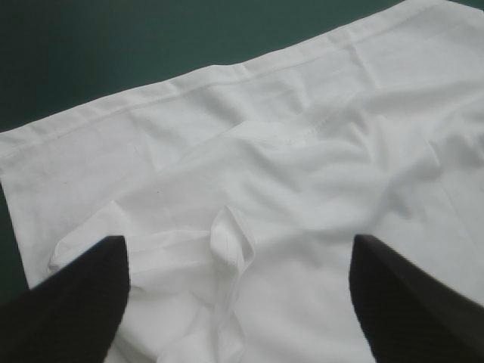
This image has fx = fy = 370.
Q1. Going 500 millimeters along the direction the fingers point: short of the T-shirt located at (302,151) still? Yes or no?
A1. no

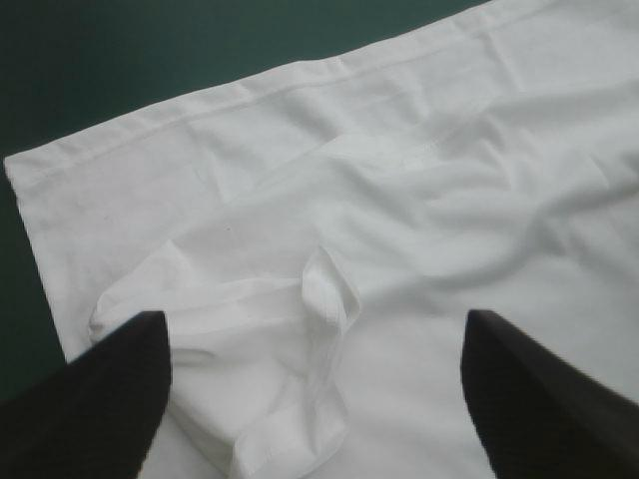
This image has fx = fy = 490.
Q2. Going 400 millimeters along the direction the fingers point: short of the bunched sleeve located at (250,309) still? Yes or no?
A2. no

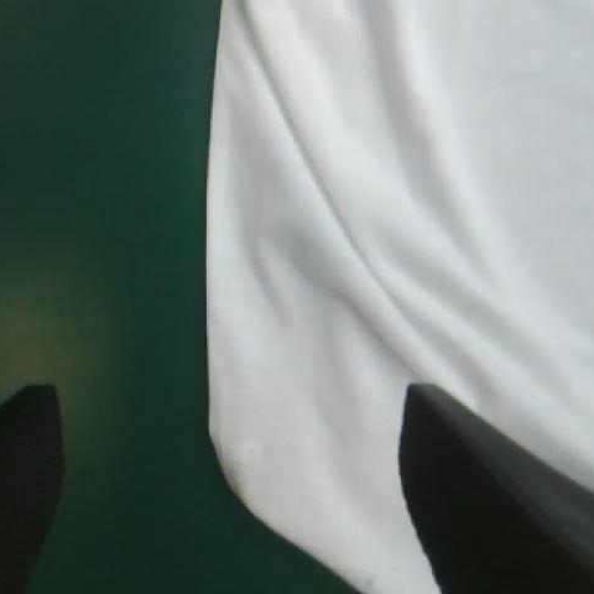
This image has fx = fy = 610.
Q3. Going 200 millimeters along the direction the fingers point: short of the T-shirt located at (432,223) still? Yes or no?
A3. no

